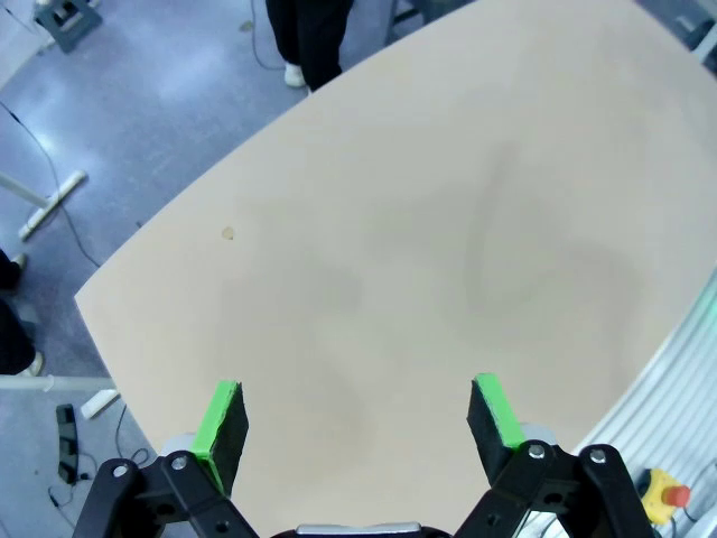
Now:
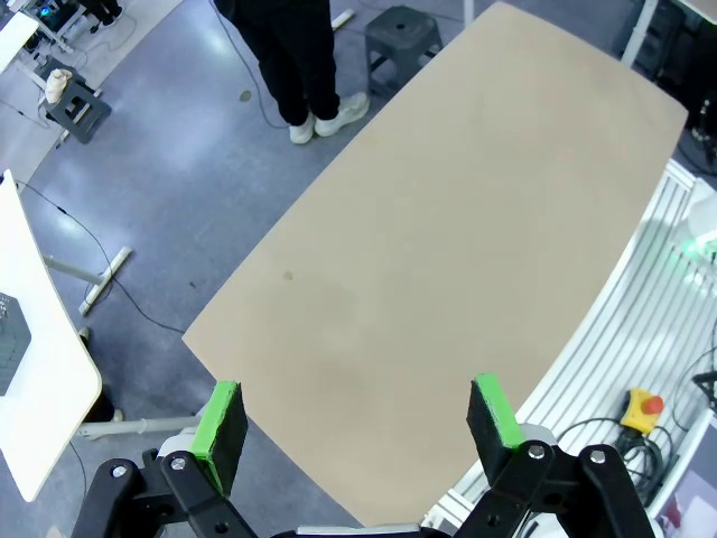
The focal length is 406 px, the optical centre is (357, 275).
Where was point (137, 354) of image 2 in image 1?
[68, 293]
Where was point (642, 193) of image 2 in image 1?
out of view
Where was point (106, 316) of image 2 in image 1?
[45, 245]
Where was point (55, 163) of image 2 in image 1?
[33, 70]
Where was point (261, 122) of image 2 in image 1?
[256, 57]
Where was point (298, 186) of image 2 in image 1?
hidden
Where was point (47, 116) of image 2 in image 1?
[36, 19]
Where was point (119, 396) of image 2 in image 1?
[42, 337]
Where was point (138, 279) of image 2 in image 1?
[85, 209]
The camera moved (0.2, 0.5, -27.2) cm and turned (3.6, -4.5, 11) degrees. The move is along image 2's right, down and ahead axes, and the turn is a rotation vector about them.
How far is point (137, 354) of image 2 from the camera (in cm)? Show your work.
In image 1: (68, 293)
Lens distortion: too large to triangulate
Estimated depth ≈ 184.2 cm
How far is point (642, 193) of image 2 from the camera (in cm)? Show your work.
In image 1: out of view, so can't triangulate
Estimated depth ≈ 69.7 cm
